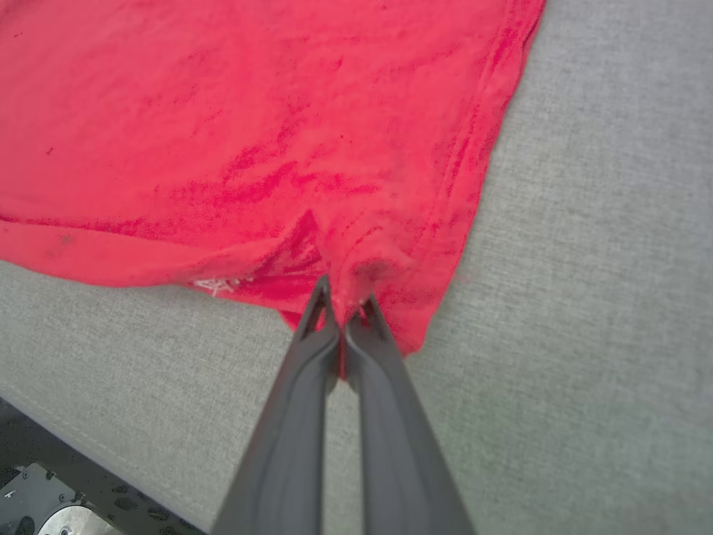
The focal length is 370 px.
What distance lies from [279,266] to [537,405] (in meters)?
0.11

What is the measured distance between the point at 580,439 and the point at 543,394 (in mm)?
19

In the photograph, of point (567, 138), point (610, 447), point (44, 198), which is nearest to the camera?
point (610, 447)

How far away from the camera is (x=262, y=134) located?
0.18m

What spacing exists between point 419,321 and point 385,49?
0.449 ft

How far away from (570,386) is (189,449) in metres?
0.16

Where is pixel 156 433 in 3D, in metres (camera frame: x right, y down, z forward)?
(-0.091, 0.076, 0.160)

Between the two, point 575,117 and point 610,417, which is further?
point 575,117

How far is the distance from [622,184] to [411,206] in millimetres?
85

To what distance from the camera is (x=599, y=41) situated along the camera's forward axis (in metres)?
0.17

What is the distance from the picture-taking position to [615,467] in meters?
0.13

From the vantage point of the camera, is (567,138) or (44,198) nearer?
(567,138)

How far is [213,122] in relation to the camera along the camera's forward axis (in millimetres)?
187

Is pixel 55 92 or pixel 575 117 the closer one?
pixel 575 117

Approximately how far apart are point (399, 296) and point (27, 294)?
200mm

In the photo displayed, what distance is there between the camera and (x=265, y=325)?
0.16 m

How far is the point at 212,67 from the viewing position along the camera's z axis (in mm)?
198

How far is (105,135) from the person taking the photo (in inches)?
7.81

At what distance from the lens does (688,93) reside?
0.16 m

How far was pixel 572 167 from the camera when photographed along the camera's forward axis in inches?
6.05

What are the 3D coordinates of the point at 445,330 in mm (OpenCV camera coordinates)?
(35, 24, 145)

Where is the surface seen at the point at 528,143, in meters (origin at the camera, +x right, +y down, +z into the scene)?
(0.074, -0.054, 0.159)

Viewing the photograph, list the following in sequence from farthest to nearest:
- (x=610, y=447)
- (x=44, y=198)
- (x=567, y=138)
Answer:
(x=44, y=198) > (x=567, y=138) > (x=610, y=447)
